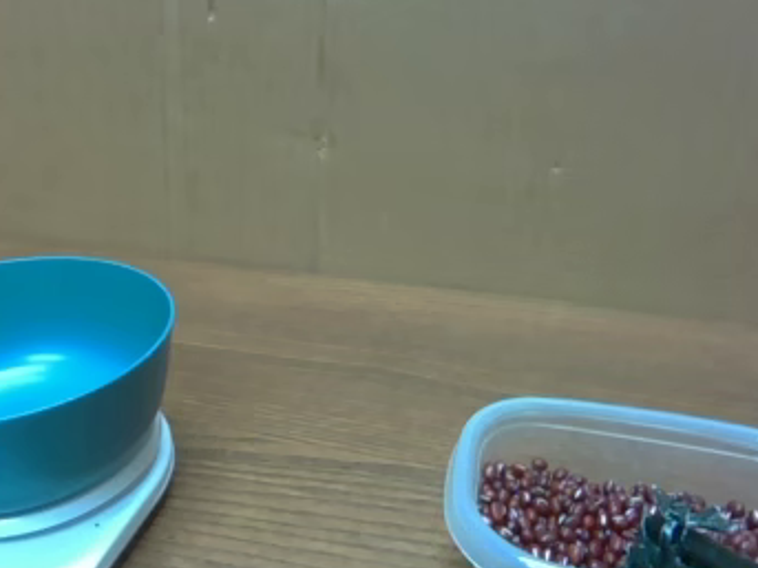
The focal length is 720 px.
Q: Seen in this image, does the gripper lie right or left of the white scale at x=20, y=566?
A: Right
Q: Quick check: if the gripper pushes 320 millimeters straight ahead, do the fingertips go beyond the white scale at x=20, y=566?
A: Yes
